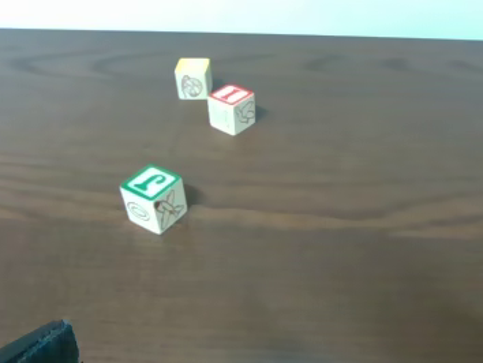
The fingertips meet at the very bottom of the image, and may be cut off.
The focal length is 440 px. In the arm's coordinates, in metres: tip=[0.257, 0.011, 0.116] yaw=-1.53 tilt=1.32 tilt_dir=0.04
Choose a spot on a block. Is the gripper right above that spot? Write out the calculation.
Block: pixel (152, 189)
Where the gripper would land: below the picture
Gap right in the picture ≈ -0.089 m
Gap up in the picture ≈ 0.171 m
Picture right, in the arm's axes = (cos(yaw), sin(yaw)) = (cos(-1.53), sin(-1.53)) = (0.041, -0.999)
Picture up, in the arm's axes = (-sin(yaw), cos(yaw)) = (0.999, 0.041)
Move = gap right × picture right + gap up × picture up = -0.089 × (0.041, -0.999) + 0.171 × (0.999, 0.041) = (0.167, 0.096) m
Goal = tip + move = (0.257, 0.011) + (0.167, 0.096) = (0.424, 0.107) m
Length of the move = √(0.167² + 0.096²) = 0.193 m
Lined up (within 0.02 m)? 0.193 ≥ 0.02, so no
